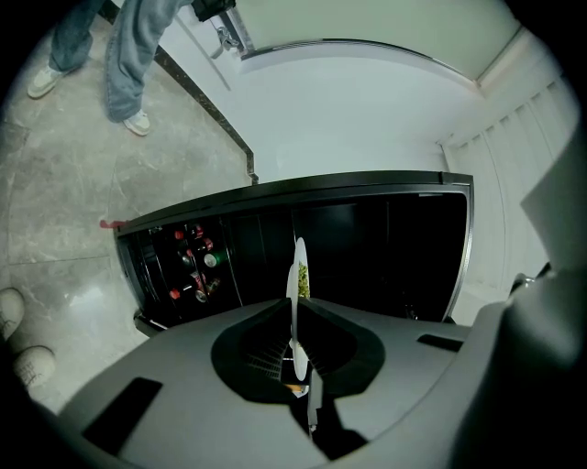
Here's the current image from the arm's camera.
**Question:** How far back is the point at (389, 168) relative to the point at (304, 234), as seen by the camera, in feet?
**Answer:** 2.8 feet

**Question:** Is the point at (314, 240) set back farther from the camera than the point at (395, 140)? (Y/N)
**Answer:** N

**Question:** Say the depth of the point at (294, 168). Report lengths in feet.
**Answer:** 5.0 feet

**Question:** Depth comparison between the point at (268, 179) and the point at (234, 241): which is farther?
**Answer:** the point at (268, 179)

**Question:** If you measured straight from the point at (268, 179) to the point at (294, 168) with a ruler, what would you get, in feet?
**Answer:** 1.1 feet

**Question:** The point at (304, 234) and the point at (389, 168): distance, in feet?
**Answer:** 5.2 feet

